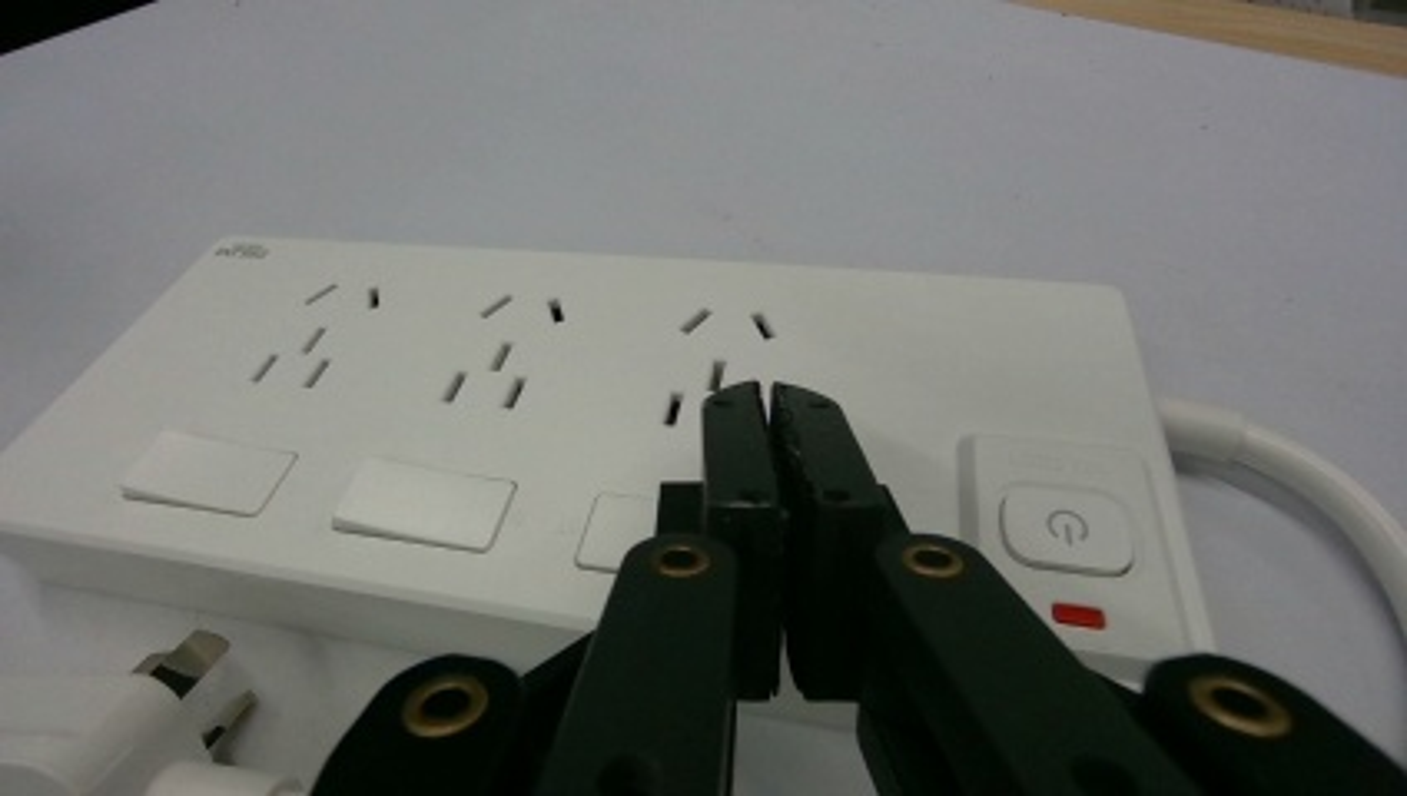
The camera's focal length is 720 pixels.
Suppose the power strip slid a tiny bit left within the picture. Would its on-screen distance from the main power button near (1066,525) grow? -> Yes
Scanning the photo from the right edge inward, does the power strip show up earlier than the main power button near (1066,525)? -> No
